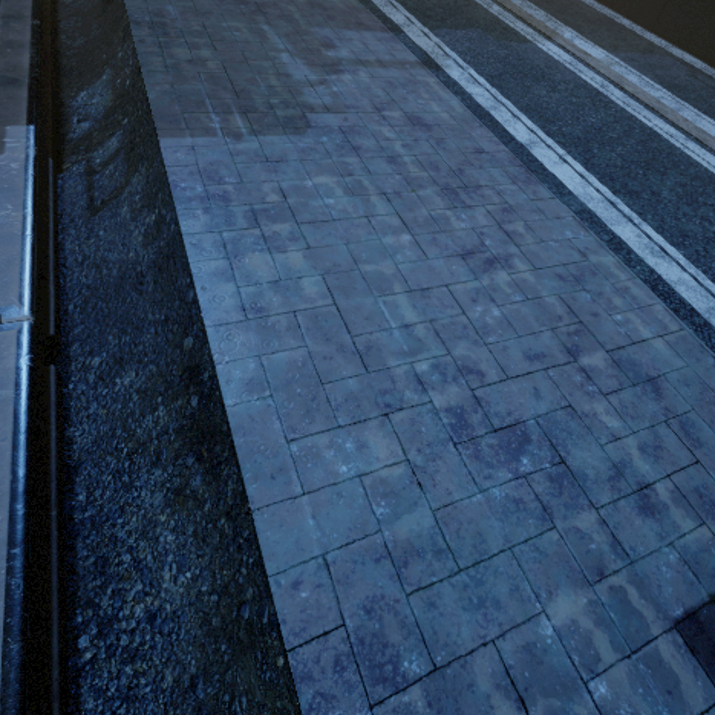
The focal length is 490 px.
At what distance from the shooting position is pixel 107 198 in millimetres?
6337

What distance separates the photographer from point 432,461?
12.7ft

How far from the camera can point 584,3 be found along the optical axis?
47.7 ft

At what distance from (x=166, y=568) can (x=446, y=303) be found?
10.8 feet

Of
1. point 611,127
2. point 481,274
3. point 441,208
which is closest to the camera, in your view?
point 481,274

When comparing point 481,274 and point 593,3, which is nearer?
point 481,274

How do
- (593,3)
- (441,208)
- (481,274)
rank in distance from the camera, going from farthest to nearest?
1. (593,3)
2. (441,208)
3. (481,274)

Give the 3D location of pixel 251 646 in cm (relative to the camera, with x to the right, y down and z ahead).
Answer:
(-64, 178, 329)

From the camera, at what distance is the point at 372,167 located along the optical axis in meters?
6.31

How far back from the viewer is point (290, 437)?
12.5ft

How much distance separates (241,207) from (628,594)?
4954mm

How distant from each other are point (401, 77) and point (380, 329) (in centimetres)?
609

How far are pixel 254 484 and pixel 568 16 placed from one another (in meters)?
16.2

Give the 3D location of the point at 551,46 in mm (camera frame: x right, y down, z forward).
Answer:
(4767, -7622, 11027)

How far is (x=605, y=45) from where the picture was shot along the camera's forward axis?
11941 mm

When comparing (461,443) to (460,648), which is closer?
(460,648)

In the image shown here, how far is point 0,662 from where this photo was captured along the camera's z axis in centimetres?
311

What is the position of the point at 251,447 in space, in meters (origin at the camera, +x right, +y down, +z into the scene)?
(-0.76, 0.63, 3.71)

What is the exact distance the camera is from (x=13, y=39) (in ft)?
24.8

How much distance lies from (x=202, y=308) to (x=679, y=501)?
432 centimetres

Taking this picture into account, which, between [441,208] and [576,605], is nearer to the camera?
[576,605]

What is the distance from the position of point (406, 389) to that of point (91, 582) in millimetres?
2796

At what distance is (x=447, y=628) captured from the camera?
3.19 meters
